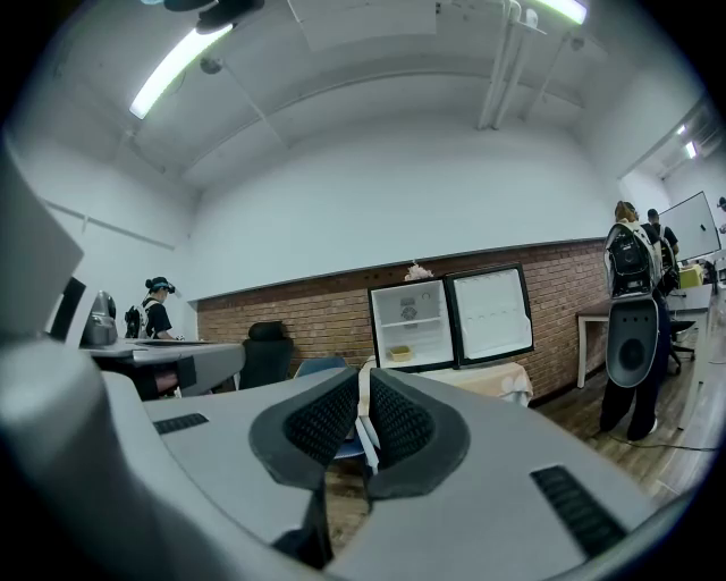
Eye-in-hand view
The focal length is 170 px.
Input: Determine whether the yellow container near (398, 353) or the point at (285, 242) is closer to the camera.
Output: the yellow container near (398, 353)
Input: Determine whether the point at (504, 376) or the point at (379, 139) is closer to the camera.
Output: the point at (504, 376)
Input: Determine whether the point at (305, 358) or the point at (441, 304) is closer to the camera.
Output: the point at (441, 304)
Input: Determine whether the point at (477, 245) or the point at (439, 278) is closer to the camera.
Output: the point at (439, 278)
